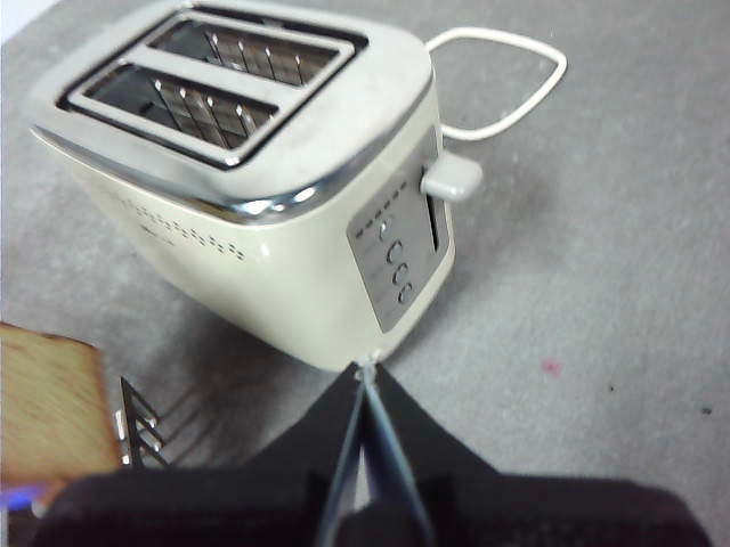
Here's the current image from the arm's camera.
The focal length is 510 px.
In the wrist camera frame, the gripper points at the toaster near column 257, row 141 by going up.
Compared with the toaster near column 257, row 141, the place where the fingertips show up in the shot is lower.
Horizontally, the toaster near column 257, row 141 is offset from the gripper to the left.
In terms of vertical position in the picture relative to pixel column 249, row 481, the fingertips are further up.
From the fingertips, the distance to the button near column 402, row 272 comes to 7.1 inches.
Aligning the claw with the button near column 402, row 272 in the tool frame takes 0.7 inches right and 1.6 inches down.
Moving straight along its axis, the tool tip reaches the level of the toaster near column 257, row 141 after 5.5 inches.
